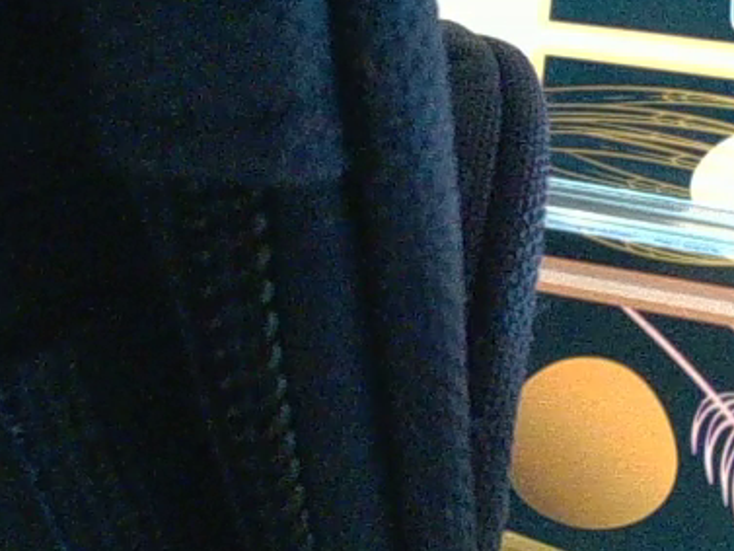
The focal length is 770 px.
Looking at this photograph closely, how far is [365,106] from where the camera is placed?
2.37 inches

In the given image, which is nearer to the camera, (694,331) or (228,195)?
(228,195)

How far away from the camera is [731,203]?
81.2cm

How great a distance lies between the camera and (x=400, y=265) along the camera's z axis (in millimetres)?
63

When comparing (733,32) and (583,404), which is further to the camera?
(583,404)

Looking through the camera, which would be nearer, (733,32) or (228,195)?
(228,195)

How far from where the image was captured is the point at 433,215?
0.204 ft

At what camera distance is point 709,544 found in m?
0.738

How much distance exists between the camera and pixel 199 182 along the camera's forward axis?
0.206ft

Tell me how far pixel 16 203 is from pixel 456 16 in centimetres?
62.8

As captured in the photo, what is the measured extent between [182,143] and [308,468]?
0.029m

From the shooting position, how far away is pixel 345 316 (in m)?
0.064

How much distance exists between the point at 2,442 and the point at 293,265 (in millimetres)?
32

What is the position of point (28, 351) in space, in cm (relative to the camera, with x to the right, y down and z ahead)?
(-3.1, 0.7, 7.0)

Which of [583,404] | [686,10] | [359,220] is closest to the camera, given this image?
[359,220]

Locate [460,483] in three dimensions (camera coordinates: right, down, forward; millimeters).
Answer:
(8, 18, 67)

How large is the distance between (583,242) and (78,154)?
0.839 meters

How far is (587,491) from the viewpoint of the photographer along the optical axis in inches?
30.31

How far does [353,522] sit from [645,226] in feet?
2.761

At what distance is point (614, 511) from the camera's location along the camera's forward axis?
0.760m

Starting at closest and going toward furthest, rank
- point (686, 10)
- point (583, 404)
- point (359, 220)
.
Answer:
point (359, 220) → point (686, 10) → point (583, 404)

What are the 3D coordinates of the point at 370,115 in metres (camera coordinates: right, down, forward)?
(0.000, -0.012, 0.060)

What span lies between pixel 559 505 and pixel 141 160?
0.773 metres
